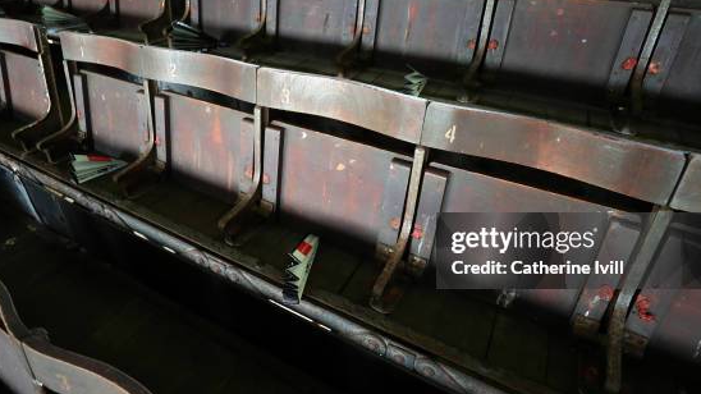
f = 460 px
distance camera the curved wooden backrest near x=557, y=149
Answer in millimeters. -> Somewhere near 804 millimeters.
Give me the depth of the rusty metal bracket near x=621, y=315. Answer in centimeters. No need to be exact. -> It's about 84 centimeters away.
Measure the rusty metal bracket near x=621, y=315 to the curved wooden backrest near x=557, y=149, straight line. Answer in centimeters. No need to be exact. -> That's roughly 34 centimeters.
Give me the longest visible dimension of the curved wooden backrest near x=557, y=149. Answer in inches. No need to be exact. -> Roughly 18 inches.
